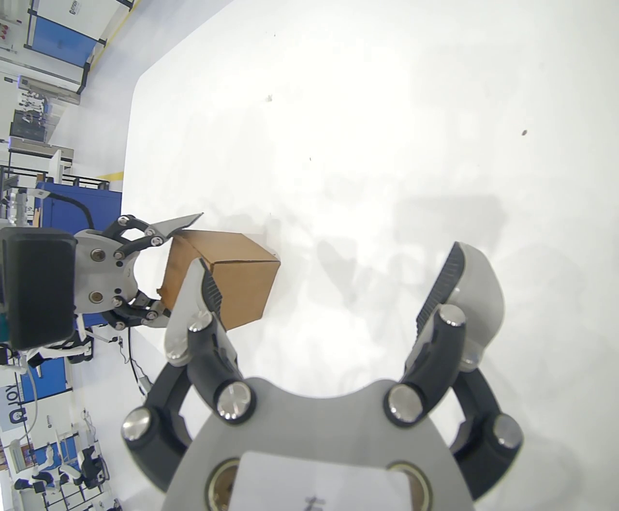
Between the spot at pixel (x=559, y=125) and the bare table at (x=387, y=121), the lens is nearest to the spot at pixel (x=559, y=125).
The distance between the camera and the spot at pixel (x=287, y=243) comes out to 256 mm.
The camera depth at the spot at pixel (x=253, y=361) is 283 mm.
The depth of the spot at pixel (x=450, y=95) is 172 mm.
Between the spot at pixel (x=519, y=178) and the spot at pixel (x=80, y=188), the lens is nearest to the spot at pixel (x=519, y=178).
